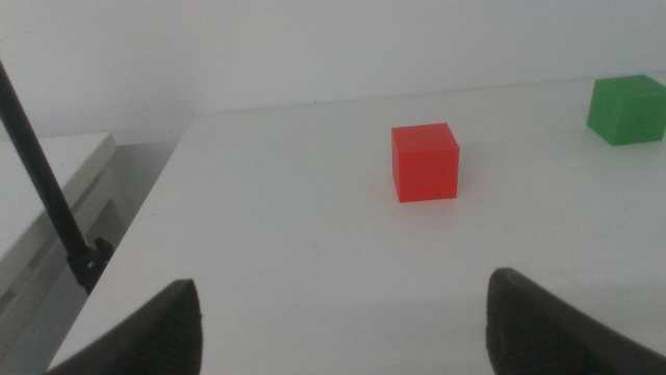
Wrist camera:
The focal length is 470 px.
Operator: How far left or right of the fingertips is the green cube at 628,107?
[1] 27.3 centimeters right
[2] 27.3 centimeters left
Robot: [1]
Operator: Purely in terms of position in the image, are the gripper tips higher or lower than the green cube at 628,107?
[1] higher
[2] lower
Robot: [2]
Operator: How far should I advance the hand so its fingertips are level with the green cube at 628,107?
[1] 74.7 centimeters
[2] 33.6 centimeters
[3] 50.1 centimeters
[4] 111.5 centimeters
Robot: [2]
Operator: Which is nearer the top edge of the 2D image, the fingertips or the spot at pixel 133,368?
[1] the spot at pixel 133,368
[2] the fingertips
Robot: [2]
